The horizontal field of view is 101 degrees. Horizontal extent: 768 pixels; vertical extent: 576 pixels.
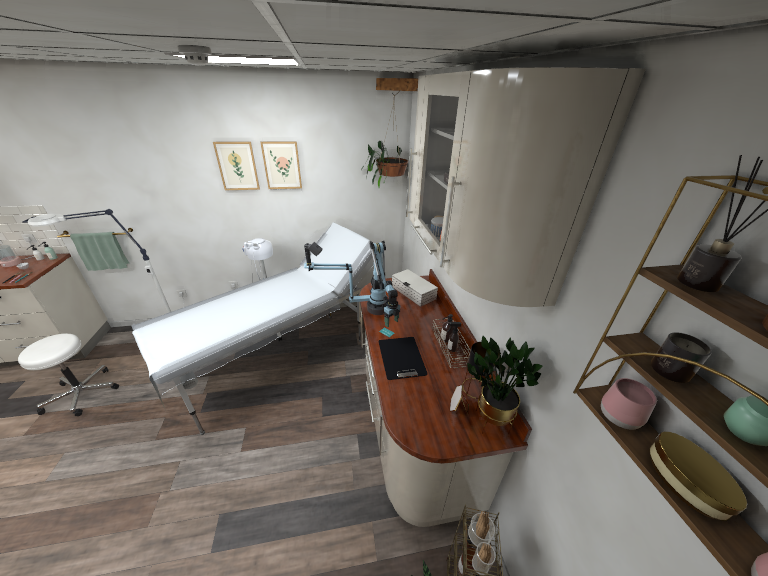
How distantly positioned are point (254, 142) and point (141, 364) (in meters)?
2.295

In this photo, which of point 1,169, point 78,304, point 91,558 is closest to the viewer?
point 91,558

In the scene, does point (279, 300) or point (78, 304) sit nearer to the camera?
point (279, 300)

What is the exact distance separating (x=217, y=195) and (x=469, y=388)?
2.697m

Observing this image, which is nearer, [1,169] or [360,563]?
[360,563]

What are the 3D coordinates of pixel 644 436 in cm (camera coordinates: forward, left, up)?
(80.6, -66.8, -38.1)

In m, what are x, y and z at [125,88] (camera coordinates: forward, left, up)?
(2.367, 1.945, 1.501)

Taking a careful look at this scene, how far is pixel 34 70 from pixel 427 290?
3.193m

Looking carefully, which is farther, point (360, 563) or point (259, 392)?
point (259, 392)

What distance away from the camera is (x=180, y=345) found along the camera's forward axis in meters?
2.127

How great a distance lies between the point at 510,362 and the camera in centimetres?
124.9

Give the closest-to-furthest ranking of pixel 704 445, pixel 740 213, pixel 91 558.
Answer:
pixel 740 213
pixel 704 445
pixel 91 558

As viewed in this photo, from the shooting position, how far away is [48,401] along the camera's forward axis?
2.486 meters

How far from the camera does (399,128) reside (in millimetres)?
2847

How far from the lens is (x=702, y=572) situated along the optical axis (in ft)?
2.433

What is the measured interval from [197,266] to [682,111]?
11.759 ft

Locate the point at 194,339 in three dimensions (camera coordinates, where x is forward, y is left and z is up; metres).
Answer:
(2.180, 1.313, -0.357)

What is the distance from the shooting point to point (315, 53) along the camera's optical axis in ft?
4.363

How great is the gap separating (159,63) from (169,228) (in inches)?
51.93

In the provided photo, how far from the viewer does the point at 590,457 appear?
41.50 inches

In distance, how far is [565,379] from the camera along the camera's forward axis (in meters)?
1.143

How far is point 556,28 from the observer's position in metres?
0.663

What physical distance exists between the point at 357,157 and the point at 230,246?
153.4 centimetres
